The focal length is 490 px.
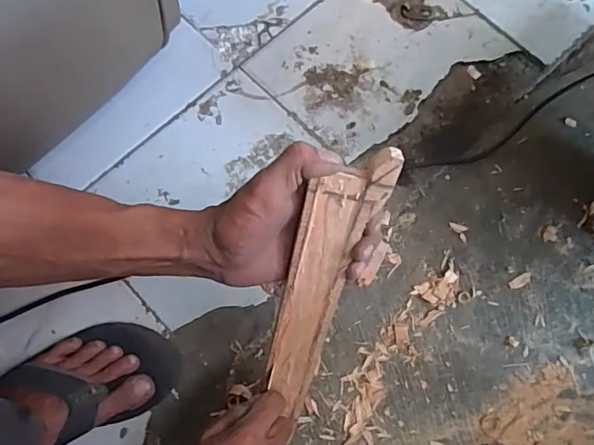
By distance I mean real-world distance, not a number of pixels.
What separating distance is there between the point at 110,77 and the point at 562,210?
54.7cm

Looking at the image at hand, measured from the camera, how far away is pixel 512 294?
0.564 meters

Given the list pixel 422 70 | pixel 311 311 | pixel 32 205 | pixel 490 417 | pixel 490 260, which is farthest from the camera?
pixel 422 70

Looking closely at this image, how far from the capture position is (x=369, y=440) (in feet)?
1.682

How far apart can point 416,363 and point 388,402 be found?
0.185 ft

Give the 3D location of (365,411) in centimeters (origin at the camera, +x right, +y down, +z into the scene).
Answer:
(7.8, 21.4, 52.6)

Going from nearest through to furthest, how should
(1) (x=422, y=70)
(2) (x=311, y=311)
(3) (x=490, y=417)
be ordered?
1. (2) (x=311, y=311)
2. (3) (x=490, y=417)
3. (1) (x=422, y=70)

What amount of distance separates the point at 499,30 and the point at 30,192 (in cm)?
62.6

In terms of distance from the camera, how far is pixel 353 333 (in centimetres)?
56.2

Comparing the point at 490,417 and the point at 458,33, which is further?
the point at 458,33

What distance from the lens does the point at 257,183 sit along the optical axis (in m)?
0.325

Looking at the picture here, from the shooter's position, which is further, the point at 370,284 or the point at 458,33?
the point at 458,33

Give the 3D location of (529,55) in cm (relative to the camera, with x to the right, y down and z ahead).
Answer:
(32.0, -22.7, 67.5)

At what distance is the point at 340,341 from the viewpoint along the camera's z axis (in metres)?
0.560

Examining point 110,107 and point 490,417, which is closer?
point 490,417

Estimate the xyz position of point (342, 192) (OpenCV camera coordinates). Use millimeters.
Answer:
(32, -20, 343)

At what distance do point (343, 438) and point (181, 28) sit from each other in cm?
57.4

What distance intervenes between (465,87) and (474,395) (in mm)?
408

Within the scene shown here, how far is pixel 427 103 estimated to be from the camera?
660mm

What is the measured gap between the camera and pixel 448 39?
687mm

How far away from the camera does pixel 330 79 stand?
67.5cm

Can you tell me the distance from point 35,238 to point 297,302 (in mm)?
193

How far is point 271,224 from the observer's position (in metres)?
0.337
